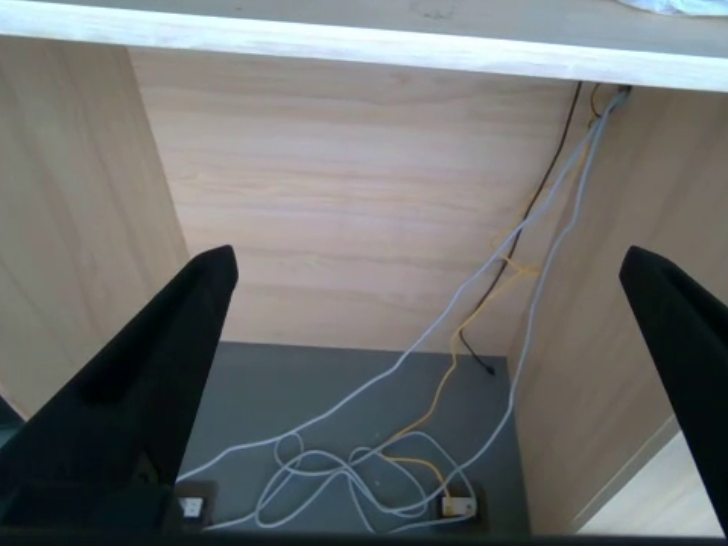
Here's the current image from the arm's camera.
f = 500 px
### Depth to point (x=14, y=133), please. Answer in mm.
about 619 millimetres

### What's the distance to point (x=485, y=257) from the camera position (mm)?
about 1085 millimetres

### Find the distance between point (x=479, y=380) and the camera. Answer in mm.
about 1261 millimetres

### From the camera, how far is point (x=385, y=387) (mm)?
about 1259 millimetres

